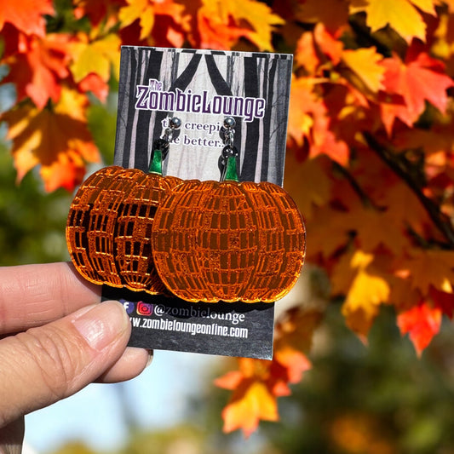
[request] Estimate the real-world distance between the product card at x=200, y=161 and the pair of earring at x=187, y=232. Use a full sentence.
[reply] The pair of earring at x=187, y=232 lies at a distance from the product card at x=200, y=161 of about 30 mm.
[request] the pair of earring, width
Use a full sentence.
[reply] In reality, the pair of earring is 68 mm wide.
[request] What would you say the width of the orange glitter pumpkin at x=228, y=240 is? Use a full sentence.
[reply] The real width of the orange glitter pumpkin at x=228, y=240 is roughly 43 mm.
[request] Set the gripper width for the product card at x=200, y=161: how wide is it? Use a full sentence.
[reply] Measured across, the product card at x=200, y=161 comes to 50 mm.
